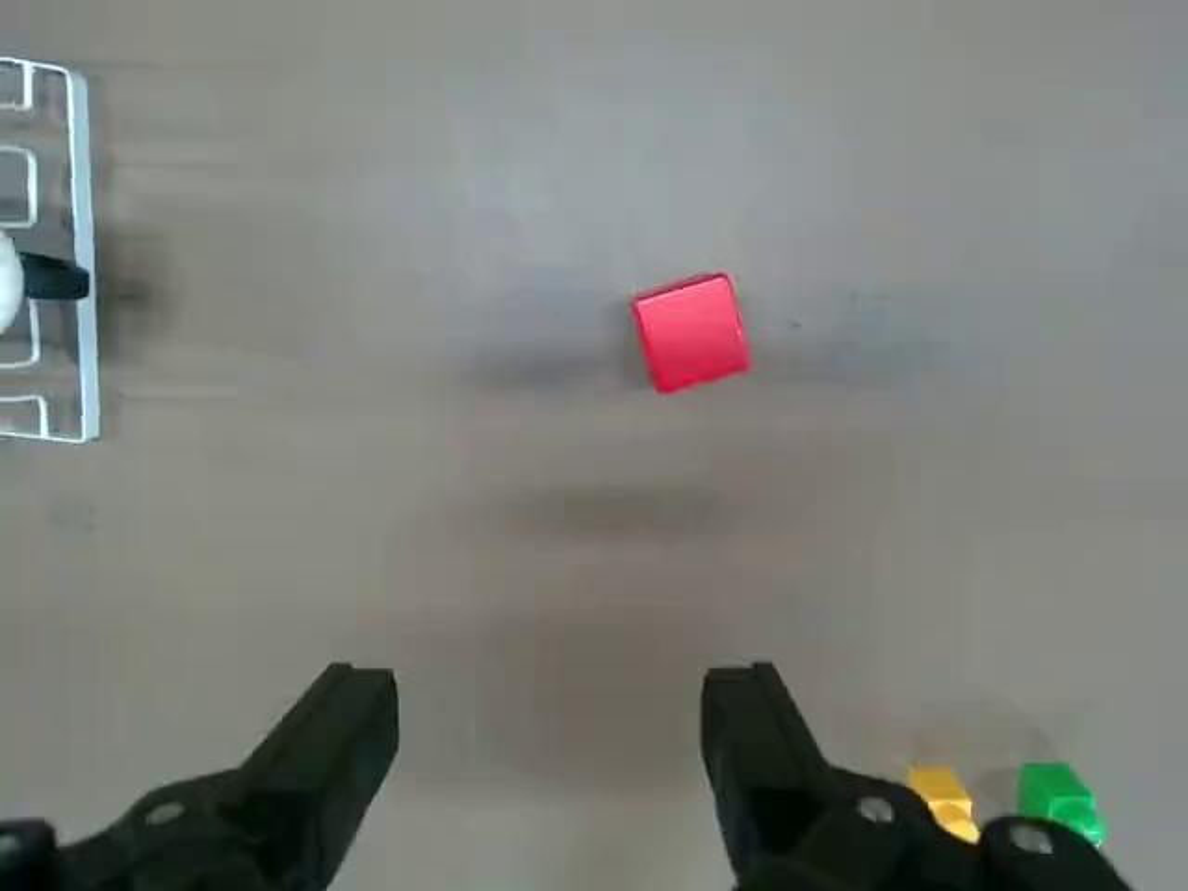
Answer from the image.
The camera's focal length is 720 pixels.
What gripper opening do I need for the red cube at column 691, row 323, in cm? Number only. -> 4.8
